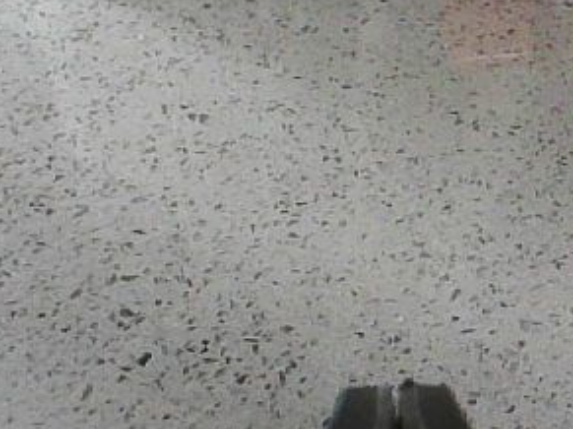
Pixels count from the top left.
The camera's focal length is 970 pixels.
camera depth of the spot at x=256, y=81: 29 cm.
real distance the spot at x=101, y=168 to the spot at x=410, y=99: 9 cm.
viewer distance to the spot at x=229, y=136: 28 cm.
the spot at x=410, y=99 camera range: 29 cm.
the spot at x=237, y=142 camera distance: 28 cm.
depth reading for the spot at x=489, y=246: 26 cm.
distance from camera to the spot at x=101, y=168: 27 cm.
